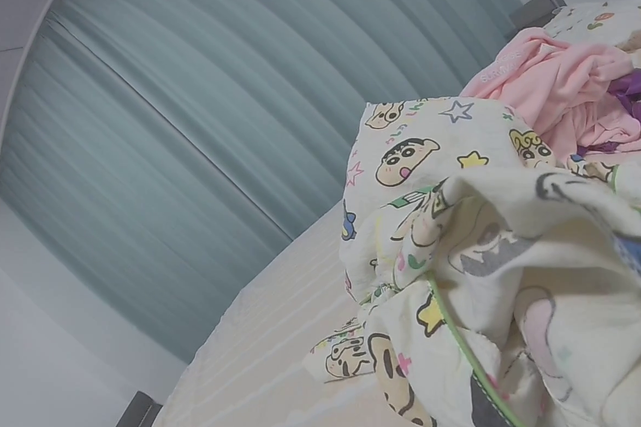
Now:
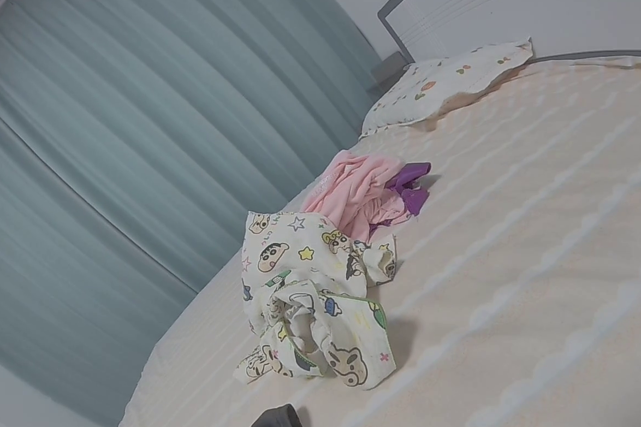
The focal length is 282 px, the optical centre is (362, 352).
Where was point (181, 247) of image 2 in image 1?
[282, 190]
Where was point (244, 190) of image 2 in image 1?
[357, 134]
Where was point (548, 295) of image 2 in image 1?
out of view
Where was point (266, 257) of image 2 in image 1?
[393, 160]
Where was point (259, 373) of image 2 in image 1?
[348, 373]
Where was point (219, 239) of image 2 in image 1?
[325, 187]
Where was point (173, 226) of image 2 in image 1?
[275, 167]
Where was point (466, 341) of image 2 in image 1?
out of view
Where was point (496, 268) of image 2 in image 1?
out of view
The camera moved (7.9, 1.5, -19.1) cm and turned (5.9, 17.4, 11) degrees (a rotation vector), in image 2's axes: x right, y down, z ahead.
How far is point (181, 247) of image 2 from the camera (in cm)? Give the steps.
Match in image 1: (282, 190)
Lens distortion: too large to triangulate
Estimated depth: about 141.3 cm
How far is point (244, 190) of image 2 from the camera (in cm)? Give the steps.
Match in image 1: (357, 134)
Lens distortion: too large to triangulate
Estimated depth: about 135.5 cm
